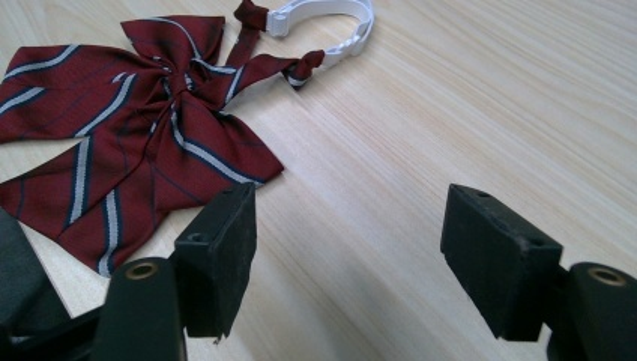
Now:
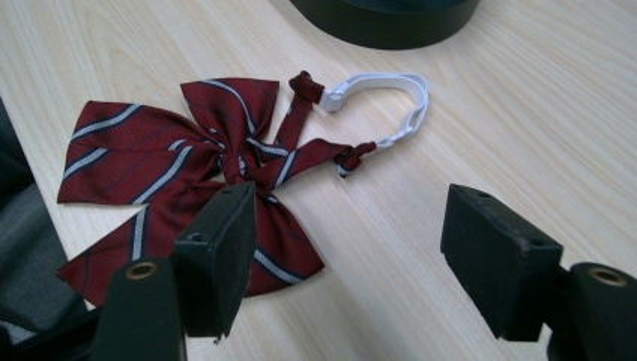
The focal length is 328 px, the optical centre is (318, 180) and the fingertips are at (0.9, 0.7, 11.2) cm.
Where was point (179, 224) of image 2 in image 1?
[126, 146]
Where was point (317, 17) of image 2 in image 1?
out of view
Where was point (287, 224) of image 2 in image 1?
[240, 134]
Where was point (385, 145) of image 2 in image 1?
[333, 53]
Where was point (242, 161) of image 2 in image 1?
[188, 78]
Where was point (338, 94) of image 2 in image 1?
[282, 13]
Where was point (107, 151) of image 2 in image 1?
[44, 89]
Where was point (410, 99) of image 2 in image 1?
[356, 22]
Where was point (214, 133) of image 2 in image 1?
[158, 59]
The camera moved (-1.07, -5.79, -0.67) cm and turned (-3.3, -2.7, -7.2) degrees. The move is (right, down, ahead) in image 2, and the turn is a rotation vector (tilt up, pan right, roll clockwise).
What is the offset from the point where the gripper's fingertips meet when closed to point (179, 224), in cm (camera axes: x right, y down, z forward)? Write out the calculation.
In image 1: (126, 146)
Lens distortion: small
With the camera's turn undone = (126, 146) rotated by (3.3, 2.7, 7.2) degrees = (151, 105)
Disparity in y = 105 - 224 = -119 px
Pixels from centre = 105 - 180 = -75 px
Depth = (focal length * move down - pixels from centre * move ahead) / disparity = (328 * (-5.79) - (-75) * (-0.67)) / (-119) = (-1899.12 - 50.25) / (-119) = -1949.37 / (-119) = 16.4 cm
Right of the camera = (x - centre x) * depth / focal length = (179 - 318) * 16.4 / 328 = -6.9 cm
Down from the camera = (y - centre y) * depth / focal length = (224 - 180) * 16.4 / 328 = 2.2 cm
From the fingertips = (right, down, depth) - fingertips = (-6.9, 2.2, 16.4) - (0.9, 0.7, 11.2) = (-7.8, 1.5, 5.2) cm
Between the fingers? no
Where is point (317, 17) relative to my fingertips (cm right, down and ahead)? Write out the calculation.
In image 1: out of view, so can't triangulate
Depth: about 22.7 cm
Right of the camera = (x - centre x) * depth / focal length = (317 - 318) * 22.7 / 328 = -0.1 cm
Down from the camera = (y - centre y) * depth / focal length = (17 - 180) * 22.7 / 328 = -11.3 cm
From the fingertips = (right, down, depth) - fingertips = (-0.1, -11.3, 22.7) - (0.9, 0.7, 11.2) = (-1.0, -12.0, 11.5) cm
Between the fingers? no
